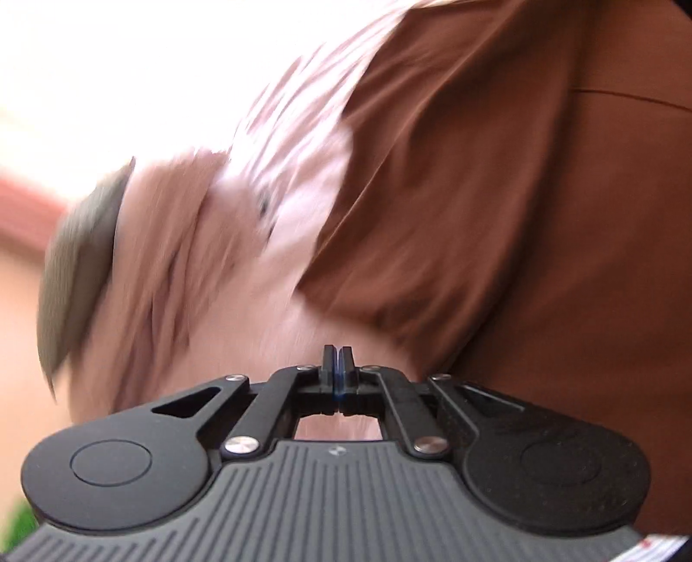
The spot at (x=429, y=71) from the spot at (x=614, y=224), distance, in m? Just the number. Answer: 0.200
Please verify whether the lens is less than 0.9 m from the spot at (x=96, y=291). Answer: Yep
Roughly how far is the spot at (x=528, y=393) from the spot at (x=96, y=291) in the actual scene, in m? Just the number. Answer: 0.597
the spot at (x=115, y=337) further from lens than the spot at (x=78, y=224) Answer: Yep
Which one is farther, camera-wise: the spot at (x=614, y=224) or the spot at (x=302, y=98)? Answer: spot at (x=302, y=98)
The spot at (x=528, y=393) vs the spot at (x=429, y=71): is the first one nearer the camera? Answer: Yep
